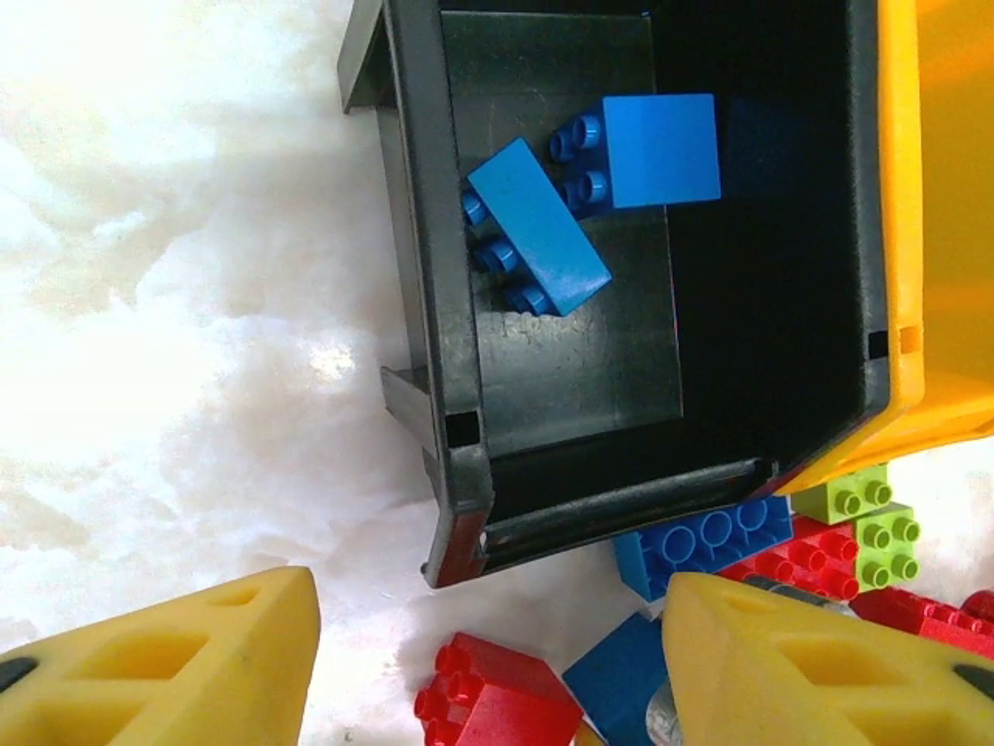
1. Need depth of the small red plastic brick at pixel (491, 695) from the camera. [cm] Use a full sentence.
In this image, the depth of the small red plastic brick at pixel (491, 695) is roughly 18.4 cm.
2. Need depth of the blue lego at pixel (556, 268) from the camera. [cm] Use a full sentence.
In this image, the depth of the blue lego at pixel (556, 268) is roughly 17.3 cm.
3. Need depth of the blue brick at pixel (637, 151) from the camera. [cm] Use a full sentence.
In this image, the depth of the blue brick at pixel (637, 151) is roughly 17.8 cm.
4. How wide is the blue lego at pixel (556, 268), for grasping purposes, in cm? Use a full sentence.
Measured across, the blue lego at pixel (556, 268) comes to 2.9 cm.
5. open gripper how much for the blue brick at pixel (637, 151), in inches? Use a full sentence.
Side to side, the width of the blue brick at pixel (637, 151) is about 1.2 in.
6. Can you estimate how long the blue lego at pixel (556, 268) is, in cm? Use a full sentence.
The estimate for the length of the blue lego at pixel (556, 268) is 4.7 cm.
